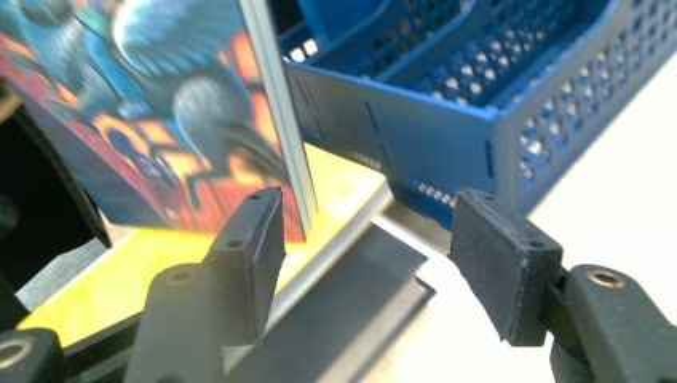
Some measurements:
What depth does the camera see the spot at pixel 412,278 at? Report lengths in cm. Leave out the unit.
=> 17.9
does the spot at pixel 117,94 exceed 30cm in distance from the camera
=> nope
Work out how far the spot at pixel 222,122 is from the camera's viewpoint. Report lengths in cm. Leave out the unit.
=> 16.5
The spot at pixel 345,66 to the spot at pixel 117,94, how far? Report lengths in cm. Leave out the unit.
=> 17.2
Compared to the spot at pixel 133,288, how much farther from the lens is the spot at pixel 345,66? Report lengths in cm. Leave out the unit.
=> 7.9
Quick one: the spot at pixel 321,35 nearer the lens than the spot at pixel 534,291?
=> nope
